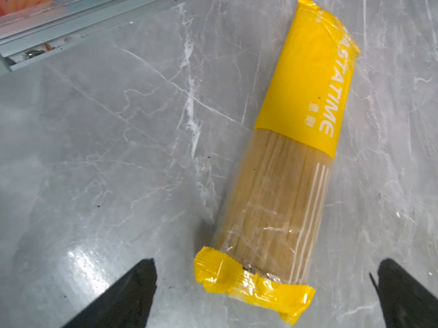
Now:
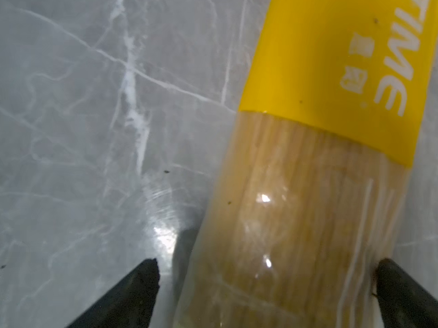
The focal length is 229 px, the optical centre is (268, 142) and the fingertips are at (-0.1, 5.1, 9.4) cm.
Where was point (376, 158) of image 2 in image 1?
[321, 154]
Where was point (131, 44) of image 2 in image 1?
[192, 83]
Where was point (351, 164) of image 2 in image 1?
[310, 156]
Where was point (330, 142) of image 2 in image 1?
[300, 146]
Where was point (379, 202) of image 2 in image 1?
[322, 173]
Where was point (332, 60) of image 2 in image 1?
[301, 111]
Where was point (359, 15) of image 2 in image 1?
[312, 94]
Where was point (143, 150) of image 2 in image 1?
[196, 143]
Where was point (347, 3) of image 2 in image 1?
[309, 87]
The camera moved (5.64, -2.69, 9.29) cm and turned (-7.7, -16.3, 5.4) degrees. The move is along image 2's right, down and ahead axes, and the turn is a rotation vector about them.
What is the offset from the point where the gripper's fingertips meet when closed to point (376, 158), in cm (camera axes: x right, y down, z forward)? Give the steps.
Match in image 1: (321, 154)
Lens distortion: small
Without the rotation = (321, 154) rotated by (7.7, 16.3, -5.4) degrees = (397, 114)
Parallax in y = 114 − 158 = -44 px
Pixels from centre = 114 − 142 = -28 px
Depth = (focal length × move down − pixels from centre × move ahead) / parallax = (229 × (-2.69) − (-28) × 9.29) / (-44) = (-616.01 − (-260.12)) / (-44) = -355.89 / (-44) = 8.1 cm
Right of the camera = (x − centre x) × depth / focal length = (376 − 268) × 8.1 / 229 = 3.8 cm
Down from the camera = (y − centre y) × depth / focal length = (158 − 142) × 8.1 / 229 = 0.6 cm
From the fingertips = (right, down, depth) − fingertips = (3.8, 0.6, 8.1) − (-0.1, 5.1, 9.4) = (3.9, -4.5, -1.3) cm
Would closing now pinch that exact spot? no
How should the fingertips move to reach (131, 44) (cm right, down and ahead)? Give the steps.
Match in image 1: (192, 83)
Lens distortion: small
Without the rotation = (192, 83) rotated by (7.7, 16.3, -5.4) degrees = (252, 57)
Parallax in x = 252 − 131 = 121 px
Pixels from centre = 252 − 268 = -16 px
Depth = (focal length × move right − pixels from centre × move ahead) / parallax = (229 × 5.64 − (-16) × 9.29) / 121 = (1291.56 − (-148.64)) / 121 = 1440.2 / 121 = 11.9 cm
Right of the camera ≈ -7.1 cm
Down from the camera ≈ -4.8 cm
From the fingertips = (right, down, depth) − fingertips = (-7.1, -4.8, 11.9) − (-0.1, 5.1, 9.4) = (-7.0, -9.9, 2.5) cm
Would closing now pinch that exact spot? no
